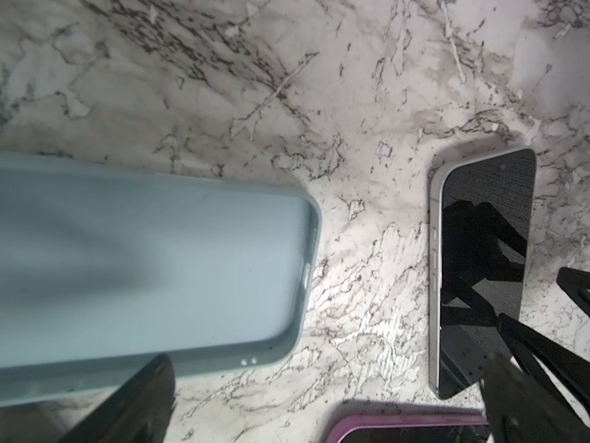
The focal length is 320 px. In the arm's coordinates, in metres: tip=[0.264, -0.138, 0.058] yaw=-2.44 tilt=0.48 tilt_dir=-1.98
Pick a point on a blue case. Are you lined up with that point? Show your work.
Blue case: pixel (81, 275)
Spot straight below the gripper: (272, 288)
Offset right in the image ≈ -0.066 m
Offset up in the image ≈ 0.021 m
Image right, in the arm's axes = (cos(yaw), sin(yaw)) = (cos(-2.44), sin(-2.44)) = (-0.764, -0.645)
Image up, in the arm's axes = (-sin(yaw), cos(yaw)) = (0.645, -0.764)
Move = offset right * image right + offset up * image up = -0.066 * (-0.764, -0.645) + 0.021 * (0.645, -0.764) = (0.064, 0.027) m
Target = tip + move = (0.264, -0.138) + (0.064, 0.027) = (0.328, -0.111) m
Distance to move = sqrt(0.064^2 + 0.027^2) = 0.069 m
Lined up (within 0.02 m)? 0.069 >= 0.02, so no
